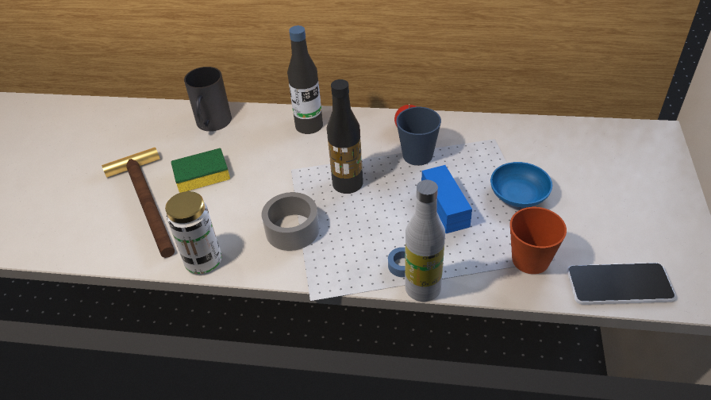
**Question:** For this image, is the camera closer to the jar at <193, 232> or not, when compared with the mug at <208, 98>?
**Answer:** yes

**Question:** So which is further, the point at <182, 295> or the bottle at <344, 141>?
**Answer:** the point at <182, 295>

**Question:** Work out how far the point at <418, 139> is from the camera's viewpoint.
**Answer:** around 1.23 metres

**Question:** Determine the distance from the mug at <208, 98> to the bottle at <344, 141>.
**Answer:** around 0.36 metres

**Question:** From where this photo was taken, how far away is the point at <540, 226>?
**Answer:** around 1.10 metres

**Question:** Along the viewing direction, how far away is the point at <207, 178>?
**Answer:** around 1.26 metres

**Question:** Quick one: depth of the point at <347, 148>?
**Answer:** around 1.16 metres

